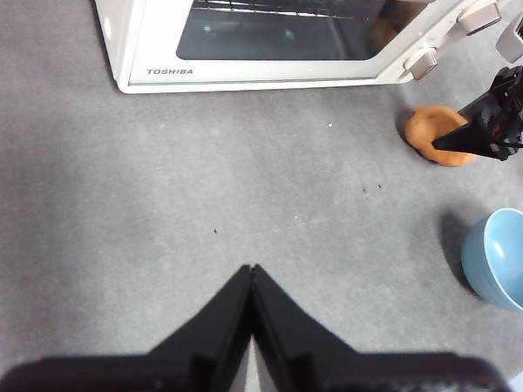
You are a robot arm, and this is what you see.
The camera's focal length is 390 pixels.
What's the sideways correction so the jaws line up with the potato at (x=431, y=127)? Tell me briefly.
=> 22cm right, more or less.
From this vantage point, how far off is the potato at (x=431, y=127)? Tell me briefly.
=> Looks like 49cm.
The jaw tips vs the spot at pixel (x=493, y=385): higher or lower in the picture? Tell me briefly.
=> The jaw tips are higher in the picture.
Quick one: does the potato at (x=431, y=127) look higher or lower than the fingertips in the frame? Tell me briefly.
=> In the frame, the potato at (x=431, y=127) appears higher than the fingertips.
